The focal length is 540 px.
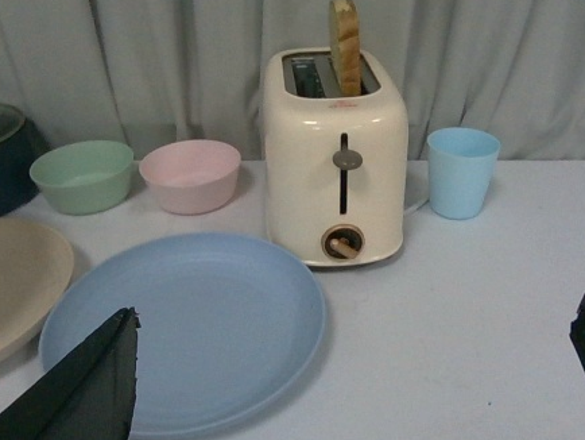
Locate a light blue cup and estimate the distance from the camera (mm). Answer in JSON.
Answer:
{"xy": [461, 172], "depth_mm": 558}

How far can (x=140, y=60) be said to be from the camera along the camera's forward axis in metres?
0.63

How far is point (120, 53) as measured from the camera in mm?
622

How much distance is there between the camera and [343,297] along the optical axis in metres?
0.49

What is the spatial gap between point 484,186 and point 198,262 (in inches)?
12.27

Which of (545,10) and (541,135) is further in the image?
(541,135)

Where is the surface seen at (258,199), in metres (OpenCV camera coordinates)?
(-0.041, -0.025, 0.641)

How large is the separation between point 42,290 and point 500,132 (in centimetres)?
55.2

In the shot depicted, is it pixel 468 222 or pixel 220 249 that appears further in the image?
pixel 468 222

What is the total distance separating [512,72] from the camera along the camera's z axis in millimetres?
621

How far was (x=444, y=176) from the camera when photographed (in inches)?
22.57

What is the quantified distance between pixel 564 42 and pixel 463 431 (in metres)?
0.46

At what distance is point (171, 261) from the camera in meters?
0.53

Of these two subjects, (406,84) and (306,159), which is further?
(406,84)

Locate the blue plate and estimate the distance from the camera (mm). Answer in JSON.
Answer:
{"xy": [189, 327], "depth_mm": 459}

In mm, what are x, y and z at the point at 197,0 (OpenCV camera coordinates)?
(-102, -236, 565)

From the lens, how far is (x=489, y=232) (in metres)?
0.58

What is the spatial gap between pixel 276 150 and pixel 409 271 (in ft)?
0.58

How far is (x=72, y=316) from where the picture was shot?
0.45 m
